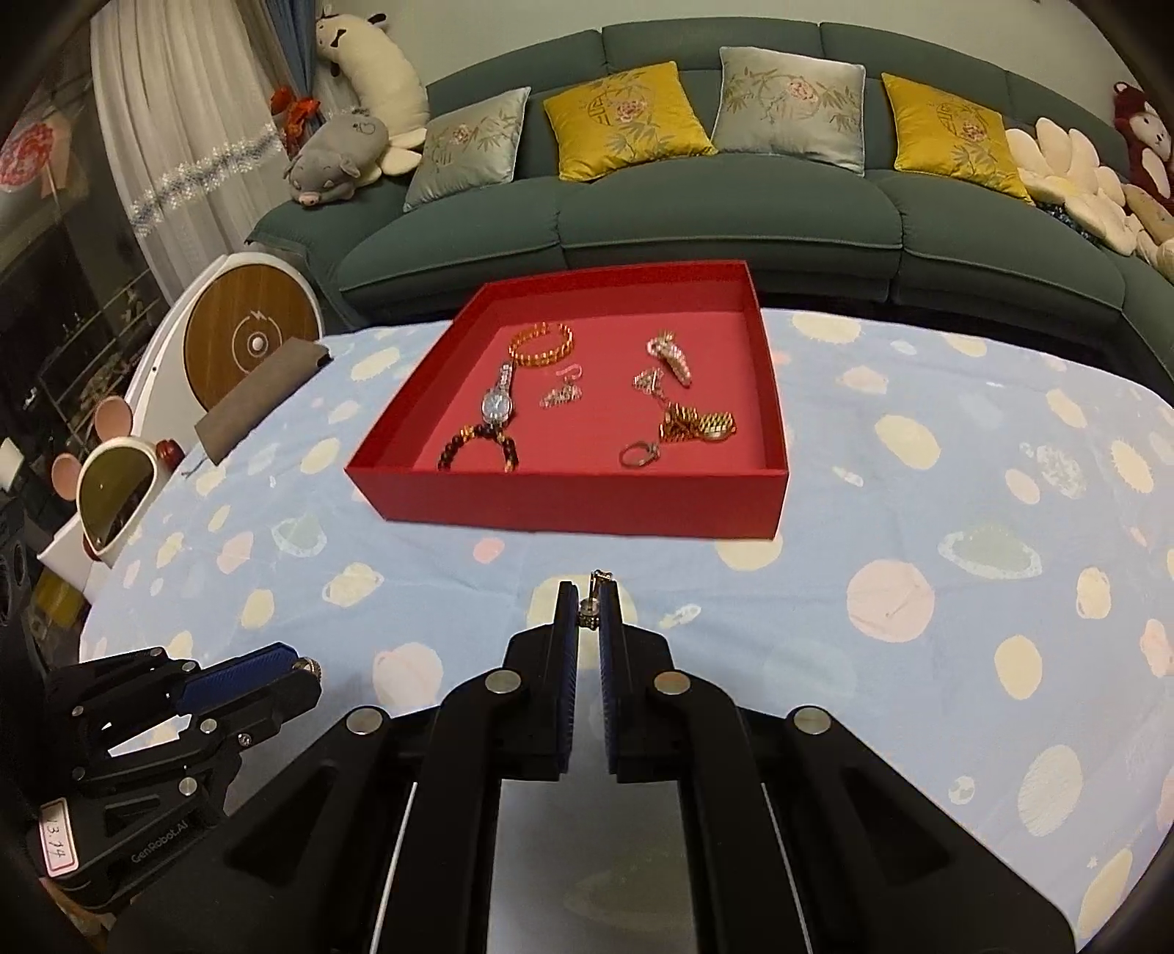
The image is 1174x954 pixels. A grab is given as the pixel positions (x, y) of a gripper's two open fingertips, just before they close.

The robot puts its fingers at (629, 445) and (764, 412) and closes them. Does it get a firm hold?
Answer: No

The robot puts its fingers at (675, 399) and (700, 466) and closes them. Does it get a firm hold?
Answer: Yes

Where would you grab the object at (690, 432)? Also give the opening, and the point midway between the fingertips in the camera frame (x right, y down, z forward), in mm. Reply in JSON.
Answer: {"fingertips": [[691, 398], [693, 462]], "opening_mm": 57, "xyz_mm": [64, -29, 267]}

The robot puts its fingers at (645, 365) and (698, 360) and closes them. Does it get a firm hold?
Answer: Yes

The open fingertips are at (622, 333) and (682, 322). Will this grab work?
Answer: No

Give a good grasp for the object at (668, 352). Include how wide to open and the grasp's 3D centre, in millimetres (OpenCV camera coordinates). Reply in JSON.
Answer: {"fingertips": [[646, 365], [694, 357]], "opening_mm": 37, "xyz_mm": [61, -84, 320]}

